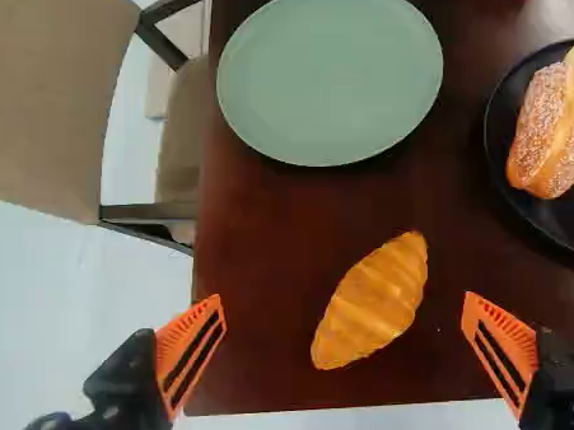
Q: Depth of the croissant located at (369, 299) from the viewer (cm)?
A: 23.0 centimetres
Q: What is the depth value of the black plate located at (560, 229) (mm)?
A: 242 millimetres
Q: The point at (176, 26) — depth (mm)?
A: 1666 millimetres
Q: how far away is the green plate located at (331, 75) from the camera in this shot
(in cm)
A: 36.5 centimetres
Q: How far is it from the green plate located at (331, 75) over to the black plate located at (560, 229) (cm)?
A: 29.3 centimetres
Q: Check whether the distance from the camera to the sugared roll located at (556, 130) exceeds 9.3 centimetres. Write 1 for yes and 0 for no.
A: 1
